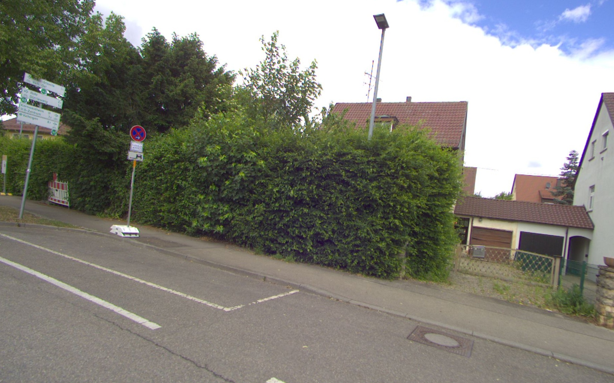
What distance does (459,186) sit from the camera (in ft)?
32.4

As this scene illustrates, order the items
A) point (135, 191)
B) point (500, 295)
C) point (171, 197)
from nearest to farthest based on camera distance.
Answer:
1. point (500, 295)
2. point (171, 197)
3. point (135, 191)

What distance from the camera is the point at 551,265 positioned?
12438 mm

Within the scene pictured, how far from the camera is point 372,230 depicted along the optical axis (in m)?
8.07

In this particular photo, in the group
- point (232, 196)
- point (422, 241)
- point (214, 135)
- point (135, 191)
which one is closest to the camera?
point (422, 241)

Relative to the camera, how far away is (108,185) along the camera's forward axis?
13.4 m

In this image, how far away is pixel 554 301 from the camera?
7.37 meters

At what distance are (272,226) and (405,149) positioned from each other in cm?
391

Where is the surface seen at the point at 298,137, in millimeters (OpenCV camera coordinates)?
(-209, -1346, 9051)

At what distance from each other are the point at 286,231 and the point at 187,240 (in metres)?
3.11

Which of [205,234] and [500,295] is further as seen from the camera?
[205,234]

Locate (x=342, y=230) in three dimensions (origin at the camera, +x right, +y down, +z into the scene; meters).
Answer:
(0.88, 0.91, 8.44)

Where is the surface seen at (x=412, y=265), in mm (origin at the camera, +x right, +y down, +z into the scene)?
(2816, 1890, 9084)

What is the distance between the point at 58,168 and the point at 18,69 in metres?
4.71

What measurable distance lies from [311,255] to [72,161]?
11193 millimetres

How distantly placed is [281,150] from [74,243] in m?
5.27

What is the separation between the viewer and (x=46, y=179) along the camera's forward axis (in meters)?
15.1

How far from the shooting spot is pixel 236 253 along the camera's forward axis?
9078 millimetres

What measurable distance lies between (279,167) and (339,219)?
6.98ft

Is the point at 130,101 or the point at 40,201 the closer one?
the point at 130,101

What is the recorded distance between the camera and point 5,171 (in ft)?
54.0

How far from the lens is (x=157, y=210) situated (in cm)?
1205

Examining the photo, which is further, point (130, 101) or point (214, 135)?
point (130, 101)
